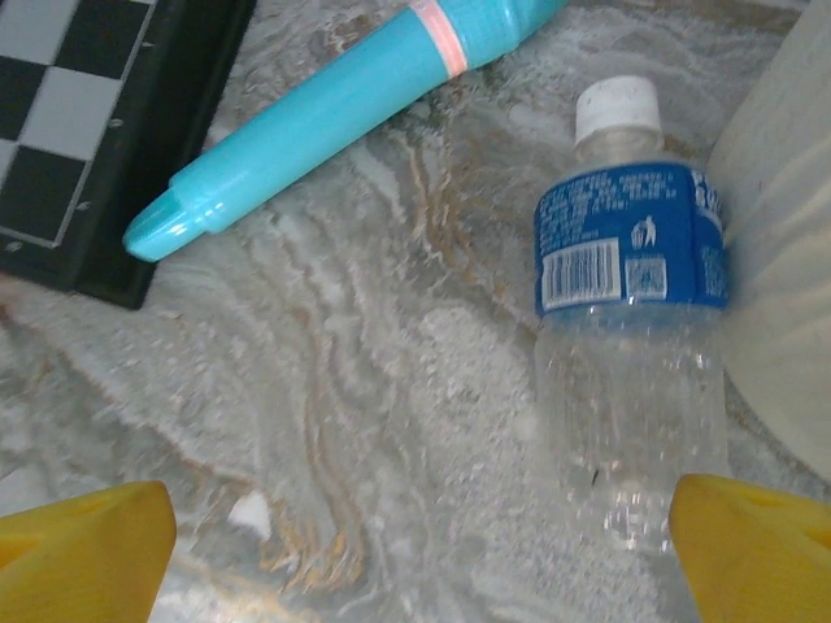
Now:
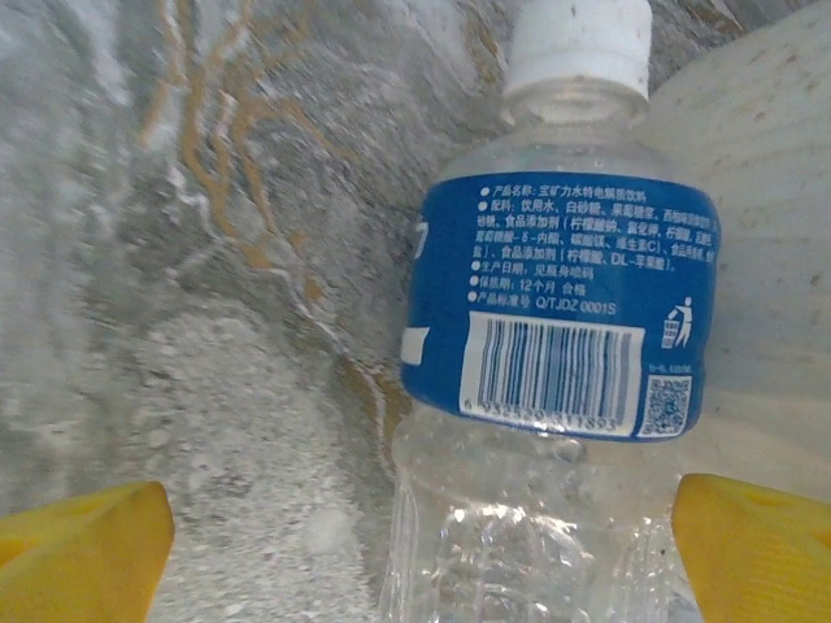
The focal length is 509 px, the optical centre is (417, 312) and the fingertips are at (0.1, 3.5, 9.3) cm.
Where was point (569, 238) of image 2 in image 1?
[572, 206]
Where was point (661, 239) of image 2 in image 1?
[620, 192]
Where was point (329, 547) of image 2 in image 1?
[530, 437]
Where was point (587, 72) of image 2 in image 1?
[600, 126]
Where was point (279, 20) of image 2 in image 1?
[464, 163]
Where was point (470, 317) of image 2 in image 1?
[543, 262]
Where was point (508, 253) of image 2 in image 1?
[550, 224]
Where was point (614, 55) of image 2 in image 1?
[614, 112]
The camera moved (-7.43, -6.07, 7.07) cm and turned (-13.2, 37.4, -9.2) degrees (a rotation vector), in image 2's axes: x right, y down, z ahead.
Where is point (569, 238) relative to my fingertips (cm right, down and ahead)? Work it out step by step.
Same point in image 1: (572, 206)
Lens distortion: small
With the camera's turn undone = (572, 206) rotated by (13.2, -37.4, 9.2) degrees = (253, 70)
Disparity in x = 253 - 569 = -316 px
Pixels from centre = 253 - 417 = -164 px
Depth = (focal length × move right - pixels from centre × move ahead) / disparity = (509 × (-7.43) - (-164) × 7.07) / (-316) = (-3781.87 - (-1159.48)) / (-316) = -2622.39 / (-316) = 8.3 cm
Right of the camera = (x - centre x) × depth / focal length = (569 - 417) × 8.3 / 509 = 2.5 cm
Down from the camera = (y - centre y) × depth / focal length = (238 - 312) × 8.3 / 509 = -1.2 cm
Offset = (right, down, depth) - fingertips = (2.5, -1.2, 8.3) - (0.1, 3.5, 9.3) = (2.4, -4.7, -1.0) cm
Would closing now pinch that exact spot? no
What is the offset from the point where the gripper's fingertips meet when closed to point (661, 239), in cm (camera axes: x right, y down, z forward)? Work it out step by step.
Same point in image 1: (620, 192)
Lens distortion: small
With the camera's turn undone = (620, 192) rotated by (13.2, -37.4, 9.2) degrees = (304, 73)
Disparity in x = 304 - 661 = -357 px
Pixels from centre = 304 - 417 = -113 px
Depth = (focal length × move right - pixels from centre × move ahead) / disparity = (509 × (-7.43) - (-113) × 7.07) / (-357) = (-3781.87 - (-798.91)) / (-357) = -2982.96 / (-357) = 8.4 cm
Right of the camera = (x - centre x) × depth / focal length = (661 - 417) × 8.4 / 509 = 4.0 cm
Down from the camera = (y - centre y) × depth / focal length = (239 - 312) × 8.4 / 509 = -1.2 cm
Offset = (right, down, depth) - fingertips = (4.0, -1.2, 8.4) - (0.1, 3.5, 9.3) = (3.9, -4.7, -0.9) cm
Would closing now pinch that exact spot? no
